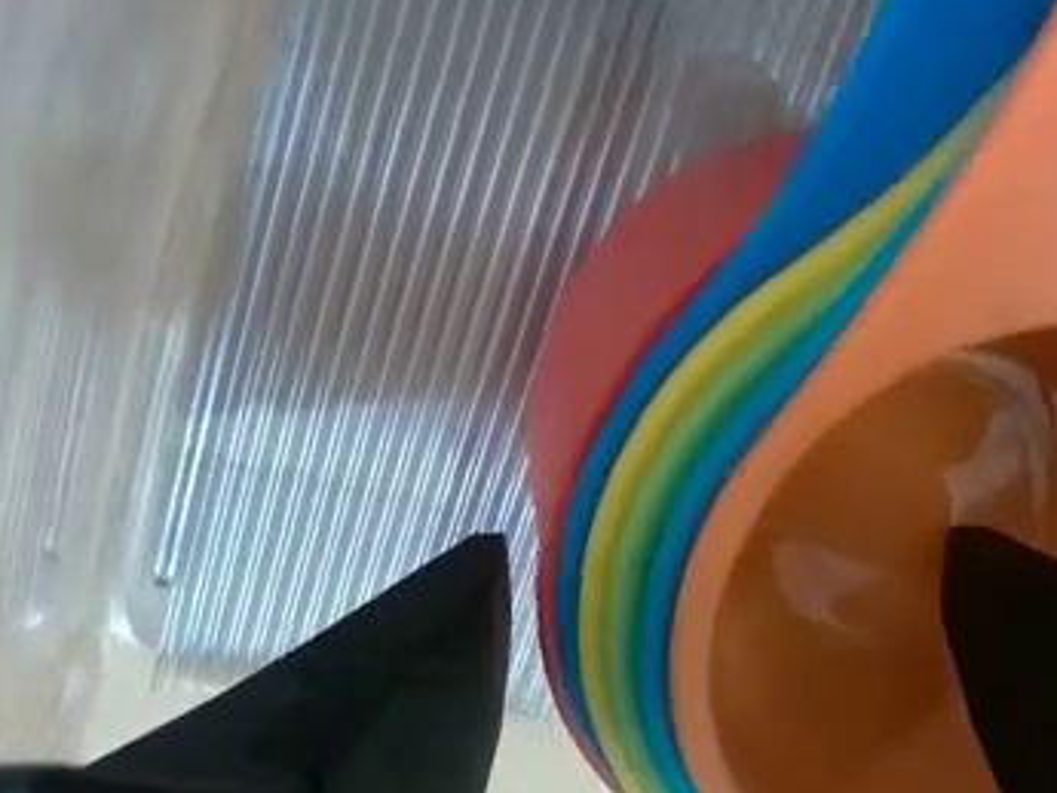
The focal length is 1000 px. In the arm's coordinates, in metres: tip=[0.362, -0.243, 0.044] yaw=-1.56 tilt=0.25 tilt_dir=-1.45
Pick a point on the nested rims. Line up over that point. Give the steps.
Nested rims: pixel (638, 561)
Where the gripper would land: (618, 421)
Gap right in the picture ≈ -0.016 m, ignoring height (the point only appears right of the landing spot because of the viewpoint)
Gap up in the picture ≈ 0.014 m, ignoring height (the point only appears below the landing spot because of the viewpoint)
Picture right, in the arm's axes = (cos(yaw), sin(yaw)) = (cos(-1.56), sin(-1.56)) = (0.011, -1.000)
Picture up, in the arm's axes = (-sin(yaw), cos(yaw)) = (1.000, 0.011)
Move = gap right × picture right + gap up × picture up = -0.016 × (0.011, -1.000) + 0.014 × (1.000, 0.011) = (0.014, 0.016) m
Goal = tip + move = (0.362, -0.243) + (0.014, 0.016) = (0.376, -0.227) m
Distance to move = √(0.014² + 0.016²) = 0.021 m
Lined up already (within 0.02 m)? 0.021 ≥ 0.02, so no
